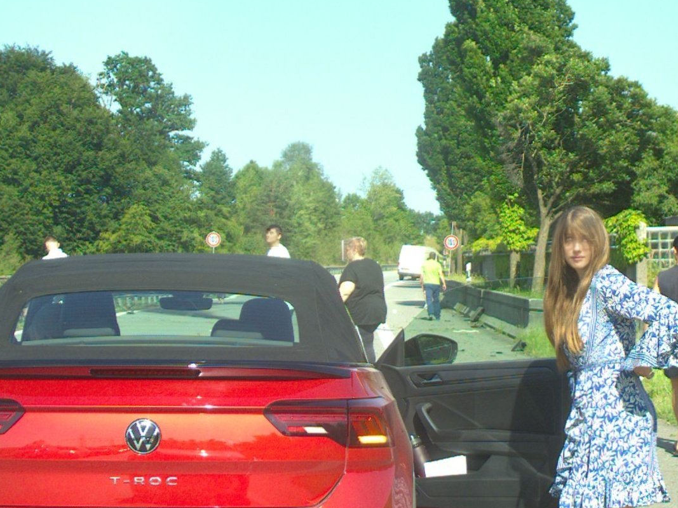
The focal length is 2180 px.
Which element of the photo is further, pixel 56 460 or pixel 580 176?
pixel 580 176

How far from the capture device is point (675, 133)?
5347 cm

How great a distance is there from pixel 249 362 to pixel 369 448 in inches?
19.1

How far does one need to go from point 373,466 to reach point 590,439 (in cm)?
144

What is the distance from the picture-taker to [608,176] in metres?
55.1

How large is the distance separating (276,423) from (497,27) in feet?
190

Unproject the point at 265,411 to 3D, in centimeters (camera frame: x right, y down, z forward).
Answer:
(-23, 49, 683)

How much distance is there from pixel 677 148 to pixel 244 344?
47.2 m

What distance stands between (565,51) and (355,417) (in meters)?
48.9

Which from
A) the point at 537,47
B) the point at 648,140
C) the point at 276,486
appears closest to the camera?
the point at 276,486

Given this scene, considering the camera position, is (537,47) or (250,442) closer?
(250,442)

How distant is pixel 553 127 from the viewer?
5391 centimetres

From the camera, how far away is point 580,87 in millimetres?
53797

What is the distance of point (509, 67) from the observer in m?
63.6

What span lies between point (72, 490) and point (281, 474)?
661 millimetres

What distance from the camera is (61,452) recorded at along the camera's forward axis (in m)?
6.81

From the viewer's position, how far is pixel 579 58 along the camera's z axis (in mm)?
55146

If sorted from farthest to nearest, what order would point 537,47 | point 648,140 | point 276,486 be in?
point 537,47 → point 648,140 → point 276,486

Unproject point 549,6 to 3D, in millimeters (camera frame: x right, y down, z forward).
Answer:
(6177, -7211, 63902)

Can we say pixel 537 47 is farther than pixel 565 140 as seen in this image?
Yes

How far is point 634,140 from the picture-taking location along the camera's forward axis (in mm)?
52845

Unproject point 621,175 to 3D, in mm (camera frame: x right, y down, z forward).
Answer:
(6938, -1919, 53723)

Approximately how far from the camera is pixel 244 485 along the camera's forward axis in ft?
22.3
